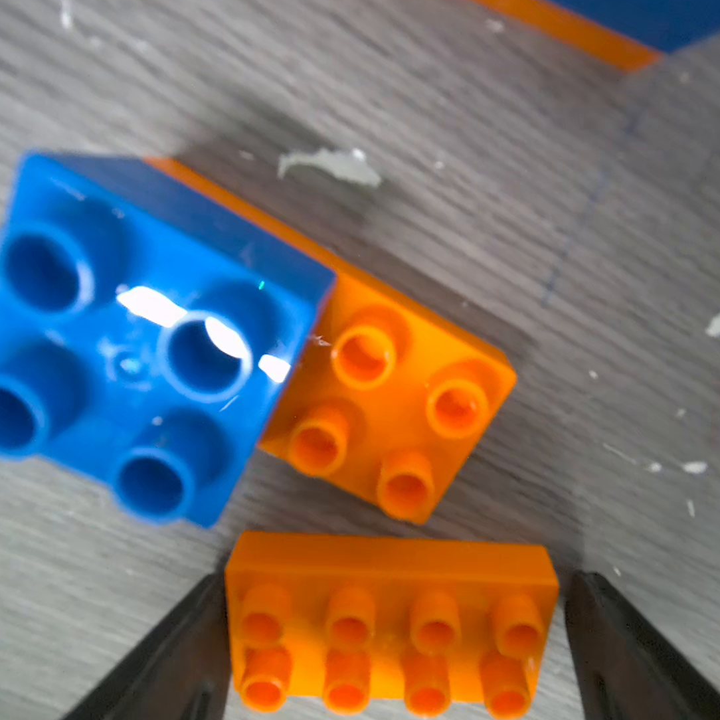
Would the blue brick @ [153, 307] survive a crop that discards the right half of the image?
yes

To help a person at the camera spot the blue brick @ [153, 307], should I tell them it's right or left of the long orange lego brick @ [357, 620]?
left

